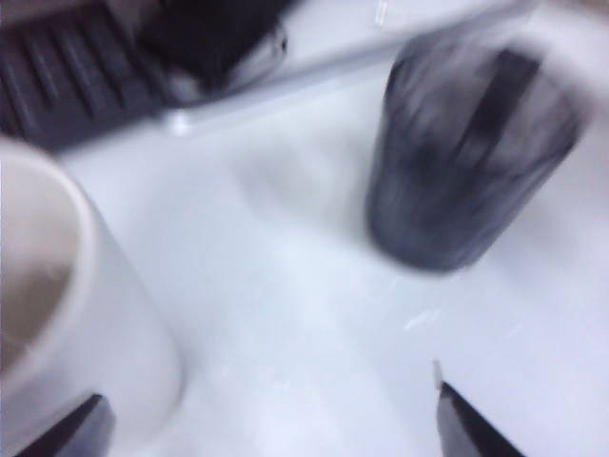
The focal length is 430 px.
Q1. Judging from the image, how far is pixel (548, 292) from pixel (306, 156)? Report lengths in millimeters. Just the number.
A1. 159

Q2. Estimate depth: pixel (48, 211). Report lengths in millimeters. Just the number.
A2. 135

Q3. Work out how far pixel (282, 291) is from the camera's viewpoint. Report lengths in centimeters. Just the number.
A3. 22.8

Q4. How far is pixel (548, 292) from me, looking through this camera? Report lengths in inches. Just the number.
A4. 9.1

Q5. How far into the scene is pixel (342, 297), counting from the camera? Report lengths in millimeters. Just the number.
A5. 227

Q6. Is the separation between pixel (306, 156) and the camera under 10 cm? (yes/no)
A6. No.

